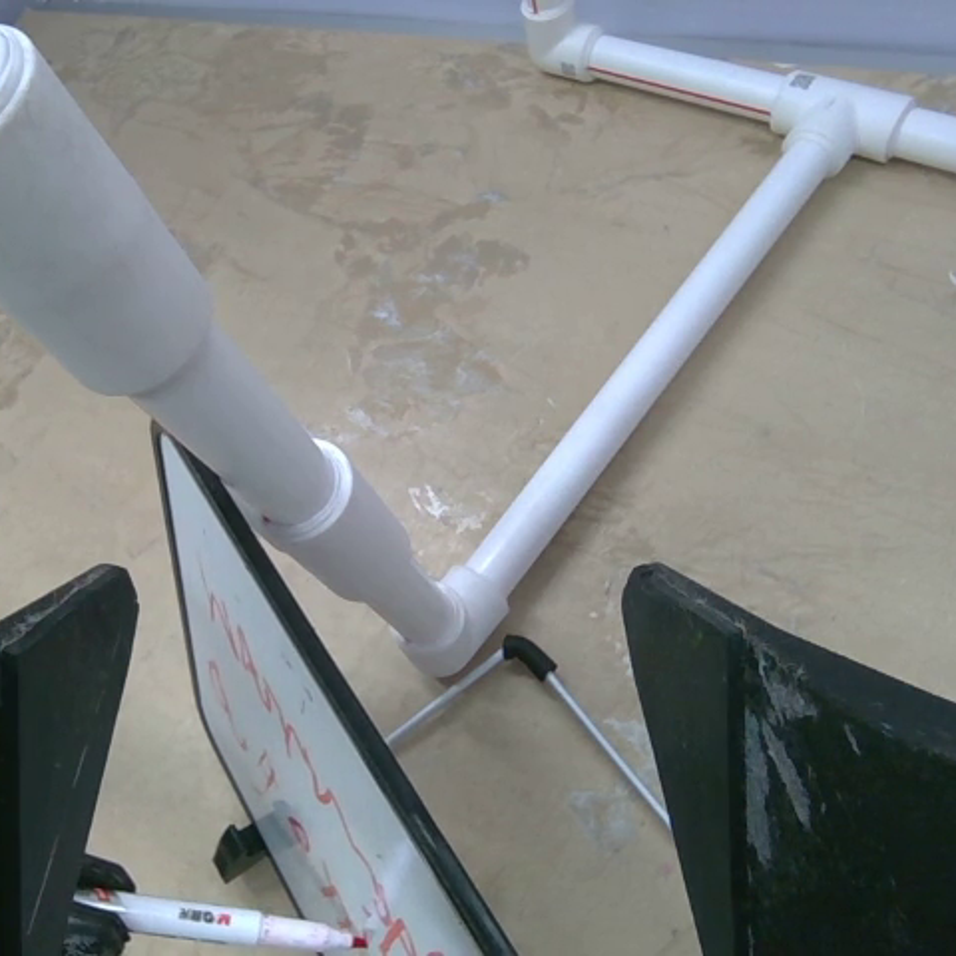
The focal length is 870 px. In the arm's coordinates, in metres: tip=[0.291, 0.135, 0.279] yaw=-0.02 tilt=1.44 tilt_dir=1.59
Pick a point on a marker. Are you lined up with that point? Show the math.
Marker: at (158, 917)
Going straight down, the gripper lands at: (566, 906)
Gap right in the picture ≈ -0.101 m
Gap up in the picture ≈ -0.022 m
Picture right, in the arm's axes = (cos(yaw), sin(yaw)) = (cos(-0.02), sin(-0.02)) = (1.000, -0.020)
Picture up, in the arm's axes = (-sin(yaw), cos(yaw)) = (0.020, 1.000)
Move = gap right × picture right + gap up × picture up = -0.101 × (1.000, -0.020) + (-0.022) × (0.020, 1.000) = (-0.101, -0.020) m
New position = tip + move = (0.291, 0.135) + (-0.101, -0.020) = (0.190, 0.115) m
Length of the move = √((-0.101)² + (-0.020)²) = 0.103 m
Lined up (within 0.02 m)? 0.103 ≥ 0.02, so no
